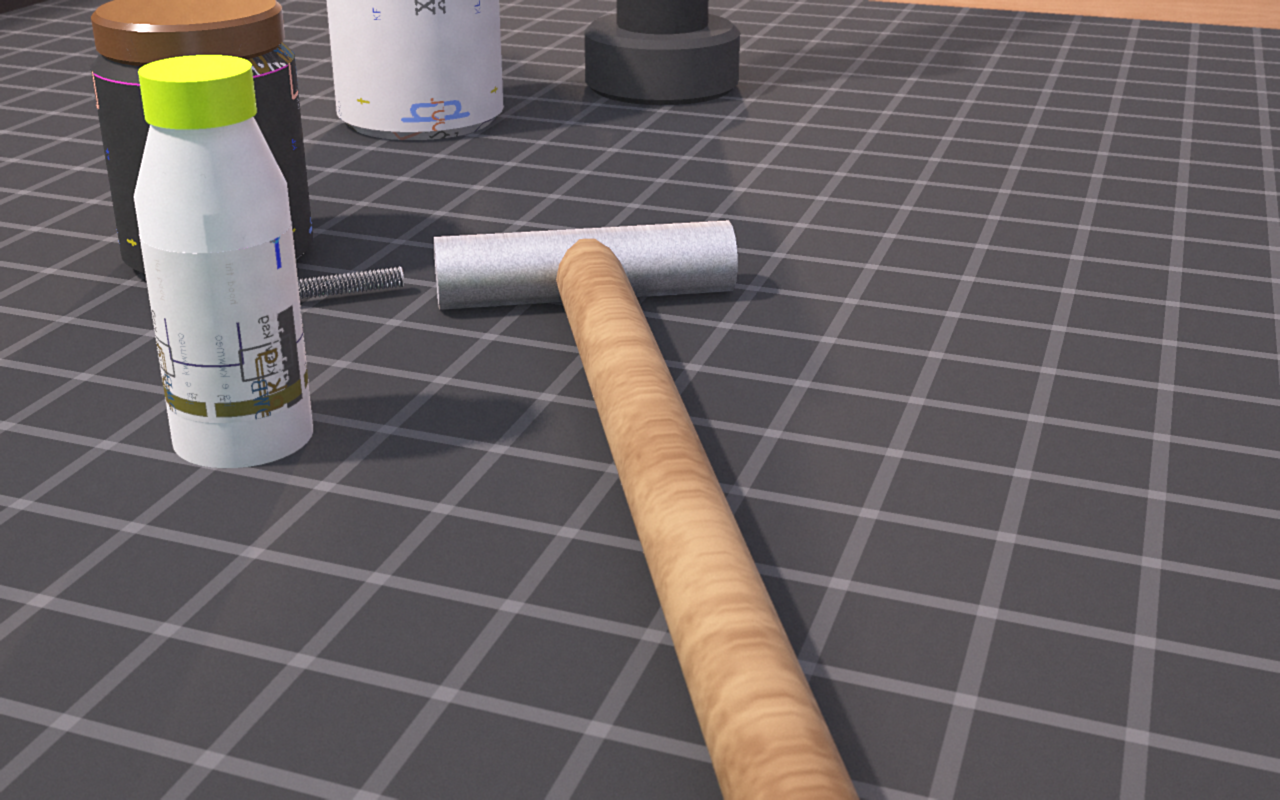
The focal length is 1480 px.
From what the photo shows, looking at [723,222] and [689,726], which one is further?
[723,222]

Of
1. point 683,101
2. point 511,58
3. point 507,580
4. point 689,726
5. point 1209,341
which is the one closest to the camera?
point 689,726

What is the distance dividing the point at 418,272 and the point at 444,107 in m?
0.180

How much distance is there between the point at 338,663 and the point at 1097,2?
11.235 ft

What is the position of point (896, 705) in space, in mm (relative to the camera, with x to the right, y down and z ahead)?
(59, 70, 339)

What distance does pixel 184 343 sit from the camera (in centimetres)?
42.3

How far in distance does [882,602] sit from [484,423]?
148 mm

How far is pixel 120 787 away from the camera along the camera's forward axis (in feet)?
1.030

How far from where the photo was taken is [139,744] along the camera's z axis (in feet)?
1.071

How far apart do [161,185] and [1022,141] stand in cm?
47.3

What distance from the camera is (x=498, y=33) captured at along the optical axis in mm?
752

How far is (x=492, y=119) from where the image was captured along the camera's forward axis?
0.762 meters

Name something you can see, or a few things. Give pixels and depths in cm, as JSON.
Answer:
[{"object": "hammer", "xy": [670, 483], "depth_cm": 38.1}]

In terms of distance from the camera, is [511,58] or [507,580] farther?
[511,58]

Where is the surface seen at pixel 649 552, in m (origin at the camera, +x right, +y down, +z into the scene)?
(0.002, 0.038, 0.369)

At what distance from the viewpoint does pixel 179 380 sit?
1.410 ft

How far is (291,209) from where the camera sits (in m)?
0.570

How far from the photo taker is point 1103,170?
2.299 ft
